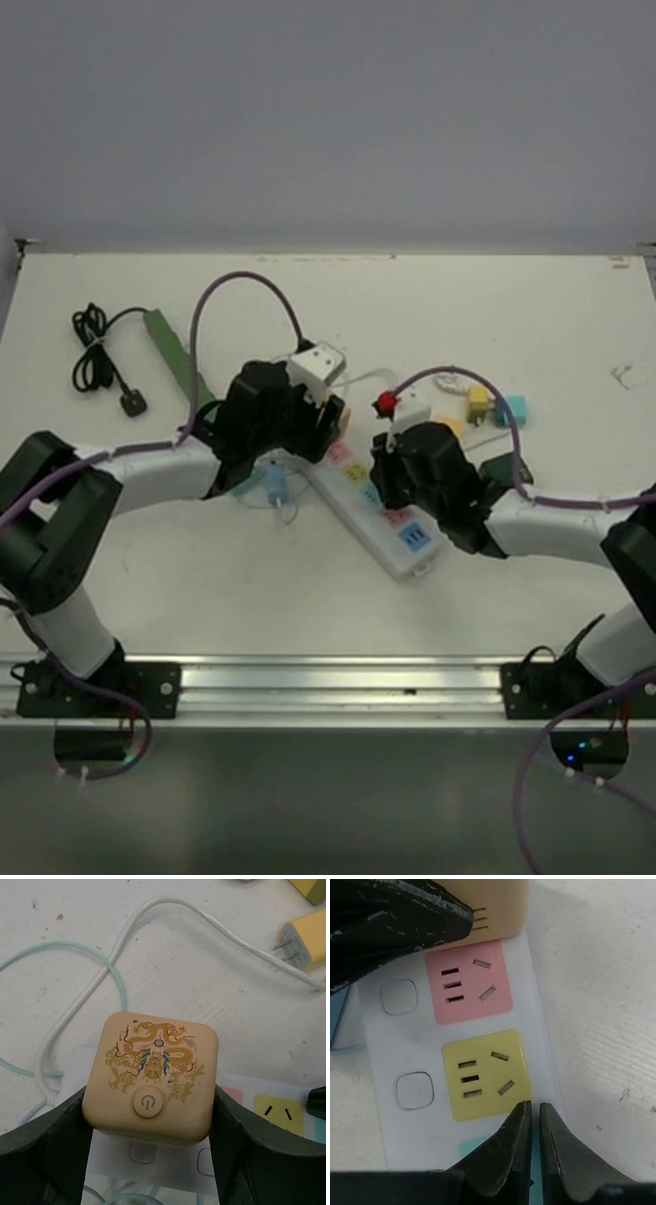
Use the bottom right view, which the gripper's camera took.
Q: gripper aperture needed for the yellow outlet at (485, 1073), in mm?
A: 33mm.
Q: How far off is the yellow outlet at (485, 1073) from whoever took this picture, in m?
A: 0.153m.
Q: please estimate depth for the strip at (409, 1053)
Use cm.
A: 15.7cm.
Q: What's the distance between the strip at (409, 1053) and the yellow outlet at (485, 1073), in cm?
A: 3.5cm.
